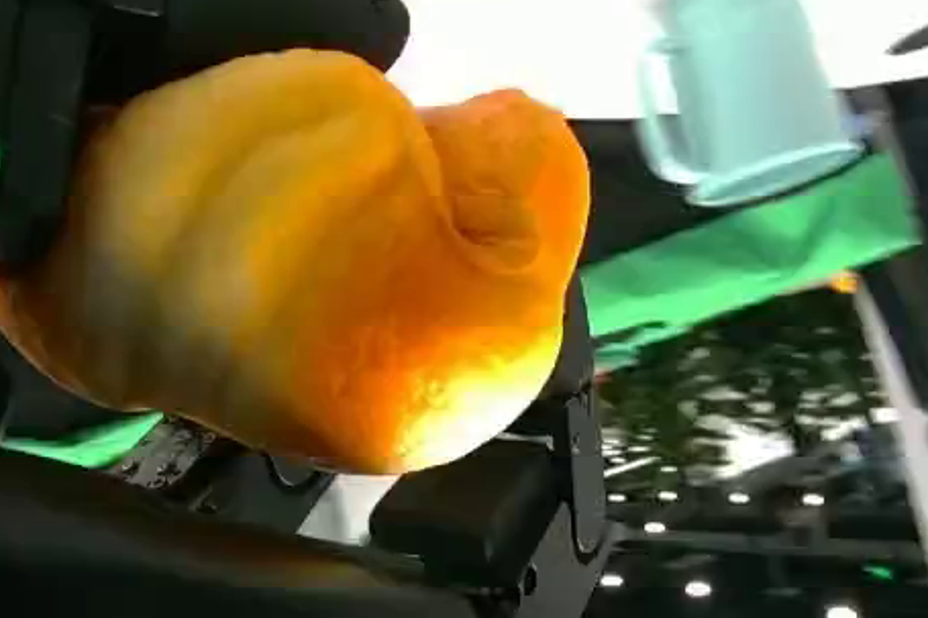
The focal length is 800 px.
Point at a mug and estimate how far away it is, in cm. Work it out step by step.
Position in the image: (759, 127)
Edges: (636, 126), (815, 51)
Size in the image = √((815 - 636)² + (126 - 51)²) = 194 px
Actual size ≈ 8.6 cm
Distance from the camera = focal length · actual size / size in the image = 800 · 8.6 / 194 = 35.5 cm
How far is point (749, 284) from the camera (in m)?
1.002
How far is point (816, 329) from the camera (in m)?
3.641
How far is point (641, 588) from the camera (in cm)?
489.4
